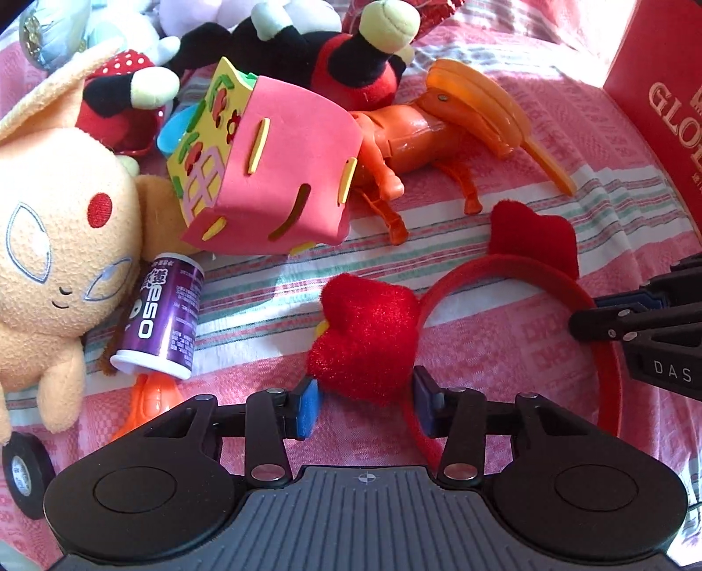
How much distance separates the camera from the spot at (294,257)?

19.4cm

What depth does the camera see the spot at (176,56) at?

18.9cm

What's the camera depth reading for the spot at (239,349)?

17.1cm

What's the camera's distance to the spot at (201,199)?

13.9cm

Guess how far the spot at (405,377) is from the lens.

14.4cm

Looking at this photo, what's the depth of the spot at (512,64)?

29.6cm

